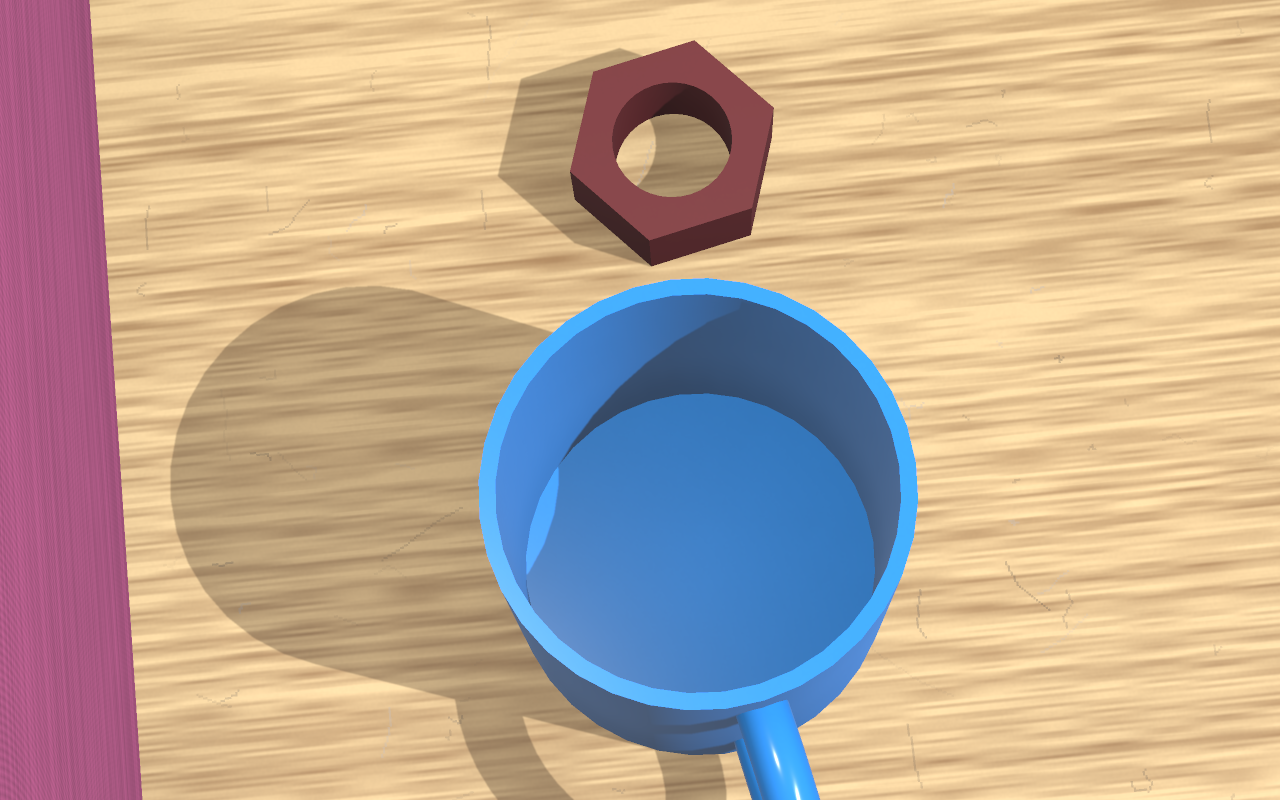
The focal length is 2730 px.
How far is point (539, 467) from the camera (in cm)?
54.6
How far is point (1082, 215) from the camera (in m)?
0.581
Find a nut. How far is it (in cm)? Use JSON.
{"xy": [652, 96], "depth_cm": 57.5}
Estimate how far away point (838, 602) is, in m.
0.560
